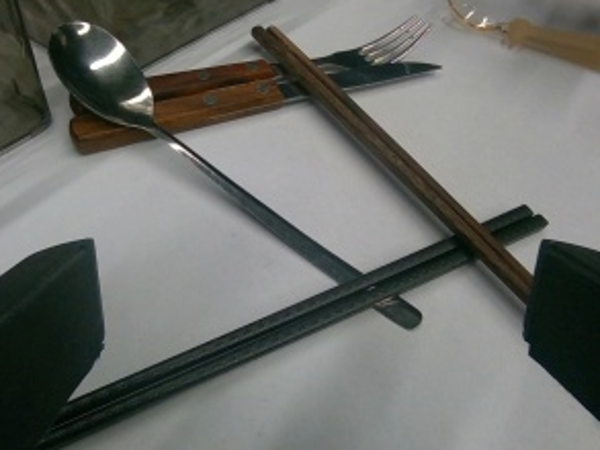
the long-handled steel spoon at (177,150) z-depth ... 19.1cm
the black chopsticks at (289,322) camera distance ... 15.0cm
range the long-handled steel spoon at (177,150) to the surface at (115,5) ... 6.8cm
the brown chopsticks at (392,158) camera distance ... 20.1cm
